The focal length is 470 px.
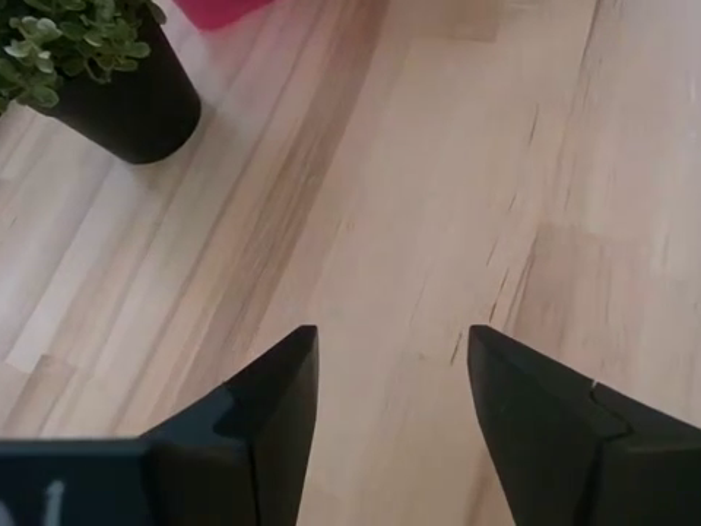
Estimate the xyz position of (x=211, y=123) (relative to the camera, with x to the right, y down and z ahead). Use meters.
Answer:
(-0.086, -0.086, 0.292)

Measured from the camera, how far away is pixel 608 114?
22.6 centimetres

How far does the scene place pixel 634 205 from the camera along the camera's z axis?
0.675 ft

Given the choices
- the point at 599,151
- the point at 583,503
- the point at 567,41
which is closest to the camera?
the point at 583,503

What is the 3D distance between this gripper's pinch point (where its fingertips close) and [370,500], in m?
0.106

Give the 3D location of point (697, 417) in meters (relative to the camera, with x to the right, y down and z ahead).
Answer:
(0.126, 0.056, 0.169)

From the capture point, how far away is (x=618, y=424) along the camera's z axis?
0.203 ft

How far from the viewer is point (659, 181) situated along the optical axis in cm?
20.7

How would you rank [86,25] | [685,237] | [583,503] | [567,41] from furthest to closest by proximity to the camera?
[567,41], [685,237], [86,25], [583,503]

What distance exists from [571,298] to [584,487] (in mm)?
148

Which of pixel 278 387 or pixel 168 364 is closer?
pixel 278 387

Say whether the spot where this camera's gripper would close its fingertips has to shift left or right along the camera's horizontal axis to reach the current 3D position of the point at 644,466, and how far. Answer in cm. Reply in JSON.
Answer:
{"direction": "right", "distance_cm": 2.2}

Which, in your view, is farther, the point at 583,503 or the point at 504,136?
the point at 504,136

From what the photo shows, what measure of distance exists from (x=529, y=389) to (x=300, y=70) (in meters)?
0.262

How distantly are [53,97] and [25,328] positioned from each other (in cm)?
15.3

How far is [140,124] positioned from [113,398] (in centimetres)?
14.7

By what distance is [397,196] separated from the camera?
23.8 centimetres

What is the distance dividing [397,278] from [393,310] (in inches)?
0.62

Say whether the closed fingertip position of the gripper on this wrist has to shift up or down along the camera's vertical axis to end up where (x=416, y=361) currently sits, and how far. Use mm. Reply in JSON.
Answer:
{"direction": "down", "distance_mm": 22}

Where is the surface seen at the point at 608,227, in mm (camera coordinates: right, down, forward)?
(112, -16, 205)

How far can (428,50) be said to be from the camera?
0.270 meters

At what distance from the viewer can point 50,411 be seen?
0.238 metres

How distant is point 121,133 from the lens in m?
0.263

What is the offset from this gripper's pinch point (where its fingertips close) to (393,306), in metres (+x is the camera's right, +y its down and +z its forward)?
(0.009, -0.001, 0.106)

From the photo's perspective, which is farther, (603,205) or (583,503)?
(603,205)

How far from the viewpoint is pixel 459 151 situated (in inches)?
9.40

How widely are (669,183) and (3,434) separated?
0.343m
